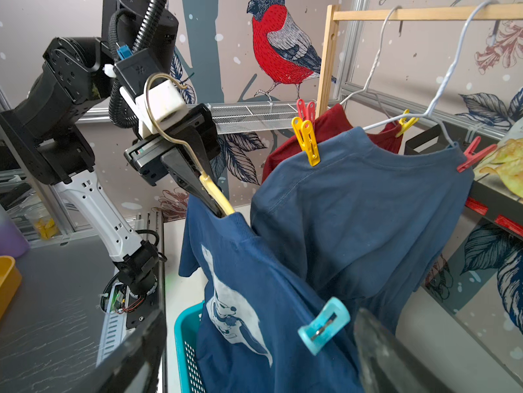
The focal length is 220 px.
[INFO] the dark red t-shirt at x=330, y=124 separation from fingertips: 32 cm.
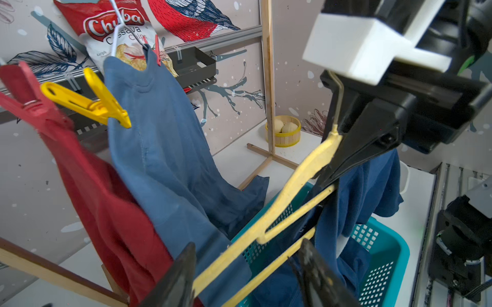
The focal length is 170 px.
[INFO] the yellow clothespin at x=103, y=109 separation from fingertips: 14 cm.
